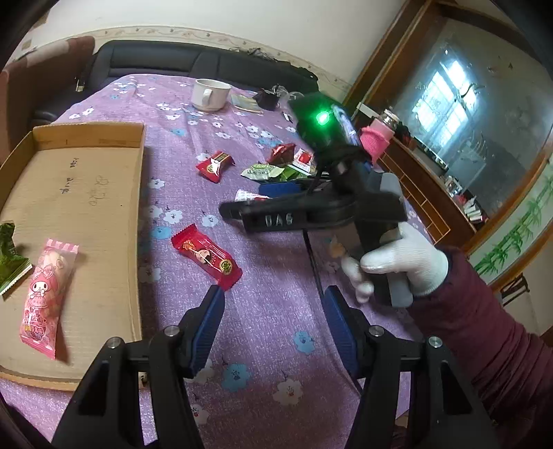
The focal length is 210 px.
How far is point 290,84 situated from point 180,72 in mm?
812

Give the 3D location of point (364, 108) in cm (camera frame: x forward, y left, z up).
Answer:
(123.6, -64.6, 89.1)

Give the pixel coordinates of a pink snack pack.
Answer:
(45, 294)

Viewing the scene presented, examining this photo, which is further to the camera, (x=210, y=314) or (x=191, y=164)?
(x=191, y=164)

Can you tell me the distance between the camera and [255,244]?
22.5 cm

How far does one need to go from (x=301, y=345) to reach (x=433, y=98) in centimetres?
210.2

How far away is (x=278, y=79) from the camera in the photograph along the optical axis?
1.272 metres

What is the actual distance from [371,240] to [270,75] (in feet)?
5.197

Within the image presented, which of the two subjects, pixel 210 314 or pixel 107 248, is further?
pixel 107 248

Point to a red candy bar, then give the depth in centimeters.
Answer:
(207, 256), 17.5 centimeters

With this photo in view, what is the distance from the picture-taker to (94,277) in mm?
123

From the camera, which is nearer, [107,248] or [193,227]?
[107,248]

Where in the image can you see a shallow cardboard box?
[86, 187]

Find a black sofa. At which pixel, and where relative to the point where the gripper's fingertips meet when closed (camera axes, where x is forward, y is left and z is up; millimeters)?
(207, 66), offset (915, 441, 1152)

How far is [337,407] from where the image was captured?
0.133m

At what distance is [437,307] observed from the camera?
16.0 cm

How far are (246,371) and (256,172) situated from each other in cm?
24.6

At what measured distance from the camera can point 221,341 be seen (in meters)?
0.145

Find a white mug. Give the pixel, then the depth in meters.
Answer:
[209,95], 0.353 meters

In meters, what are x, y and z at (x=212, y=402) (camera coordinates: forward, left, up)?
(0.108, 0.042, -0.116)

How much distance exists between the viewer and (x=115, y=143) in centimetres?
22.0

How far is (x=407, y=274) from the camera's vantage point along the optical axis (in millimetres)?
164
